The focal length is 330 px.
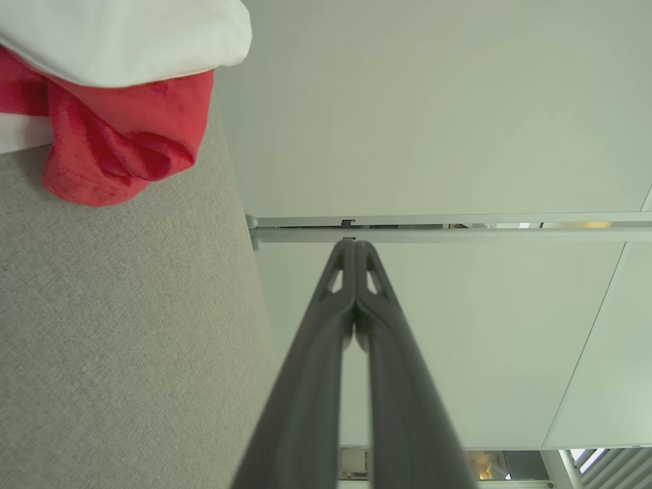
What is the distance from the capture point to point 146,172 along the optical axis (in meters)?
0.182

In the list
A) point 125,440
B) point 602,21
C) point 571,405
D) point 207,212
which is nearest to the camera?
point 125,440

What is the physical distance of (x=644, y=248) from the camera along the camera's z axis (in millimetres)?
806

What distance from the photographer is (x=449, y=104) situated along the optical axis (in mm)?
684

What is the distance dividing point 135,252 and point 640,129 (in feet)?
3.124

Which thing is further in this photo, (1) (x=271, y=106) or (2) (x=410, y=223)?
(2) (x=410, y=223)

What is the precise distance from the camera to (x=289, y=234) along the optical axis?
0.895 m

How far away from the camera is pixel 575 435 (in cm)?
122.2

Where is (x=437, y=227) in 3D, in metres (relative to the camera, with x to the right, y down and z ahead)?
(0.292, -0.044, 0.847)

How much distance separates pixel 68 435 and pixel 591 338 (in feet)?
4.126

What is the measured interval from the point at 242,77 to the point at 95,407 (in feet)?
2.199

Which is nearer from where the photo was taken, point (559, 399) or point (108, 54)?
point (108, 54)

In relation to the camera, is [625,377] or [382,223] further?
[625,377]

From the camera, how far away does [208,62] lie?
17.4cm

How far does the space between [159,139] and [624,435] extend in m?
1.744

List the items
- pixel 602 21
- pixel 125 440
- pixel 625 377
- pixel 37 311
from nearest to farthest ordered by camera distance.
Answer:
pixel 37 311 < pixel 125 440 < pixel 602 21 < pixel 625 377

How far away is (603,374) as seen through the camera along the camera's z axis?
1047 mm

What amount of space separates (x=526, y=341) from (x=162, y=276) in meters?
1.083

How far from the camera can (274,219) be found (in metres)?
0.880

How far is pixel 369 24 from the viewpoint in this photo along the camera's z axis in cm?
62.3

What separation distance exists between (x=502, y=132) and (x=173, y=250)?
0.711 metres

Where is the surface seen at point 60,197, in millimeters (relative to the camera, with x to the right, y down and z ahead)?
(-134, -24, 169)

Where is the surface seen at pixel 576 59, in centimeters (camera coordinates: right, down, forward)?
(49.8, -36.9, 60.6)
